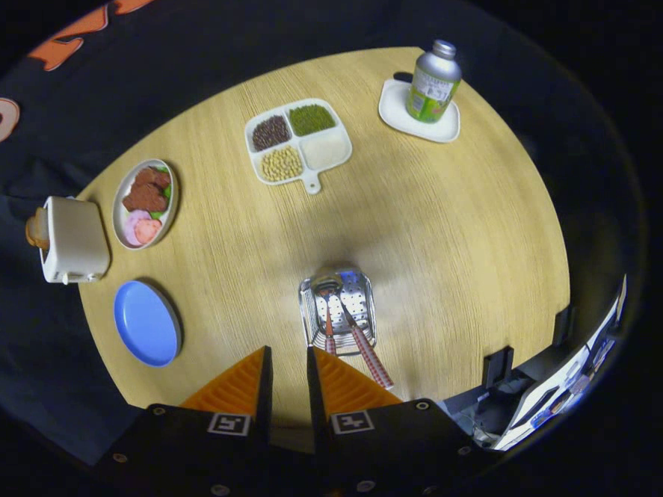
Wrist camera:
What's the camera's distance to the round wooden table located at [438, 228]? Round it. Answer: 33 centimetres
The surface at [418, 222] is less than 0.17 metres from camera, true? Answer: no
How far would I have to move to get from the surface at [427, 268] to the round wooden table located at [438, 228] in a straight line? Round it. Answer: 7 centimetres
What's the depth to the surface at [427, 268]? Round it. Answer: 33 centimetres
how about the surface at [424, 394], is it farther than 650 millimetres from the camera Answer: no
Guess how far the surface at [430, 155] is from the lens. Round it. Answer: 33 centimetres
